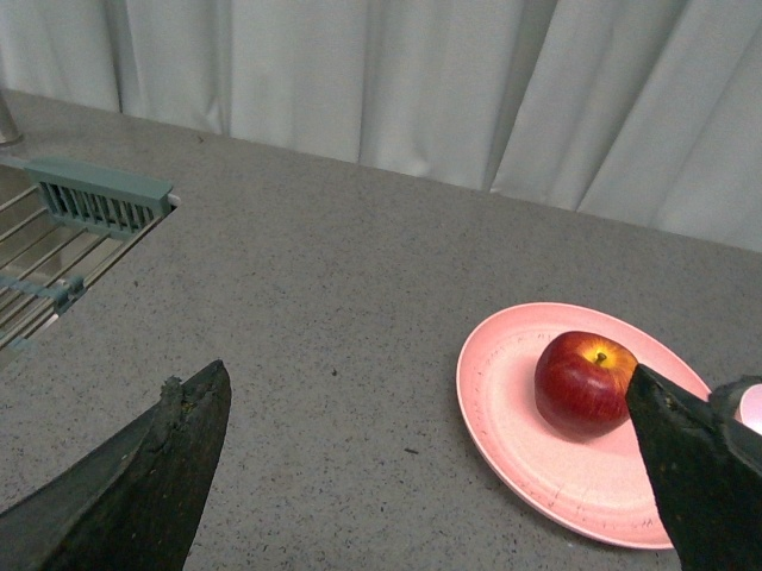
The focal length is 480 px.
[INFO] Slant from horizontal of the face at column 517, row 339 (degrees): 21
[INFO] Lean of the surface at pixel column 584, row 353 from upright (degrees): 86
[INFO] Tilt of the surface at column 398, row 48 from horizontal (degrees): 88
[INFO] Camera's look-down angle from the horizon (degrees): 40
